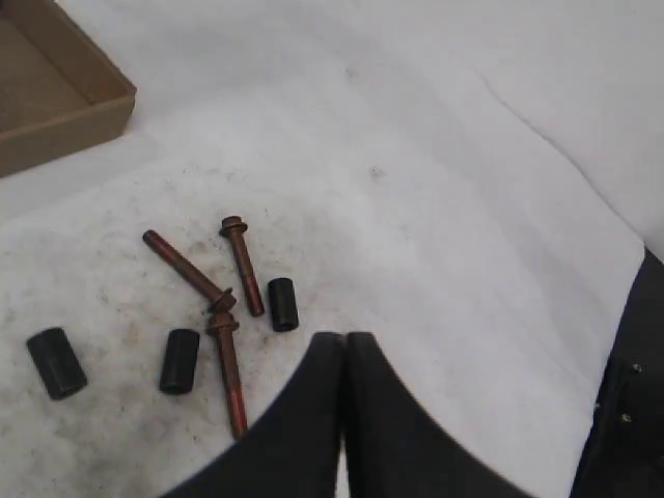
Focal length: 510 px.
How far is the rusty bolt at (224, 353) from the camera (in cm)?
29.2
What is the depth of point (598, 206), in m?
0.667
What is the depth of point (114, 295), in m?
0.304
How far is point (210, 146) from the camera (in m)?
0.413
